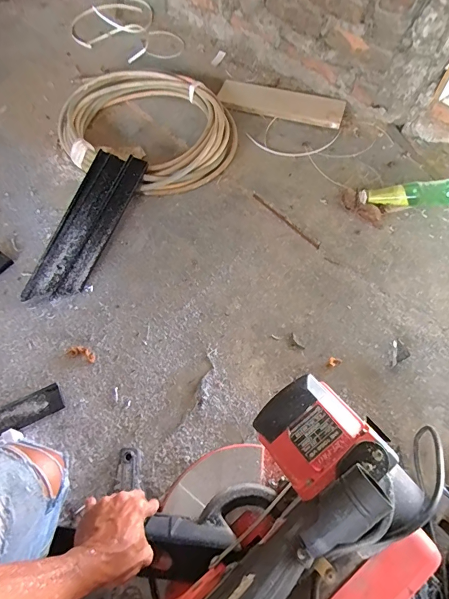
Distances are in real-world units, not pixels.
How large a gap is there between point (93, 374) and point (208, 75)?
2.963 feet

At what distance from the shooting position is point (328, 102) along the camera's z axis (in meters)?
1.017

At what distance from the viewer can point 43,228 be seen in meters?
0.836

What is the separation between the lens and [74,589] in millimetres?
365

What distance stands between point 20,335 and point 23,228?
261 millimetres

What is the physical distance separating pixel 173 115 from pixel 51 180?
1.196 ft

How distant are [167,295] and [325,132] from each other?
613 mm

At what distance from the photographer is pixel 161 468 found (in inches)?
24.80

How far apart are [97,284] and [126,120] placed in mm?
472

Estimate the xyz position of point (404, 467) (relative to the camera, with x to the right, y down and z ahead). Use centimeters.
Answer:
(30.2, 28.1, 62.6)

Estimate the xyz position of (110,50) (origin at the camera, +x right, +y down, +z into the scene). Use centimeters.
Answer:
(-32.4, -70.6, 106.1)

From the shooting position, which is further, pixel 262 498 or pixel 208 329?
pixel 208 329

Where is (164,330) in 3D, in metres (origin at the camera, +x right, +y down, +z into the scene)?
(-0.118, 0.061, 0.743)

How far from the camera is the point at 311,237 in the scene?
0.845 m

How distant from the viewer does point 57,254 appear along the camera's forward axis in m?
0.762

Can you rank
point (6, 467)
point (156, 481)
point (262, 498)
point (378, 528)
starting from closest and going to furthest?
point (378, 528) → point (6, 467) → point (262, 498) → point (156, 481)

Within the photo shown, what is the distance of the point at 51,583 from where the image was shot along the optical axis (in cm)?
33.9

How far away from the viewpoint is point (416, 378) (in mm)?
706

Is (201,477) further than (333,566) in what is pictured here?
Yes

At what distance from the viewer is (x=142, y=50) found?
1073 mm

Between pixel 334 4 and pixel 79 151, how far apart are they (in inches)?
27.42

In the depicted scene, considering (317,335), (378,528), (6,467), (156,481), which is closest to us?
(378,528)

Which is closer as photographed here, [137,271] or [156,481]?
[156,481]
